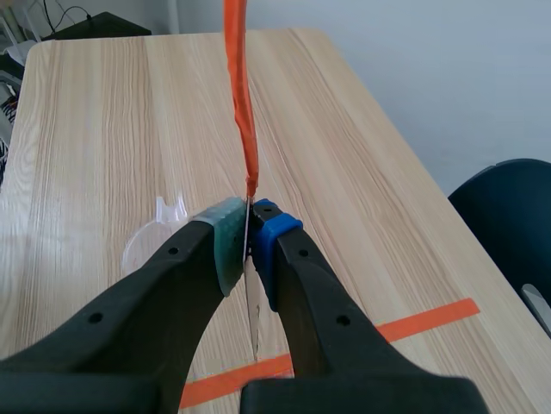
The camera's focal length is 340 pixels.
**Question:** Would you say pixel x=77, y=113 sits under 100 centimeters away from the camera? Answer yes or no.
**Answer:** Yes.

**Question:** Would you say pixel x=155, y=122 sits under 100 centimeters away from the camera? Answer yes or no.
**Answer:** Yes.

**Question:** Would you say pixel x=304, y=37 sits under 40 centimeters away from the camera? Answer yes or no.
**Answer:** No.

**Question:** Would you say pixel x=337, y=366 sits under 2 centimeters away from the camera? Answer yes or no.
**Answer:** No.

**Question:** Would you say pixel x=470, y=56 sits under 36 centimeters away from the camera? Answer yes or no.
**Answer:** No.

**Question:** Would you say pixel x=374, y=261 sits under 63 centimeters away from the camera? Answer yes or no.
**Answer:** Yes.

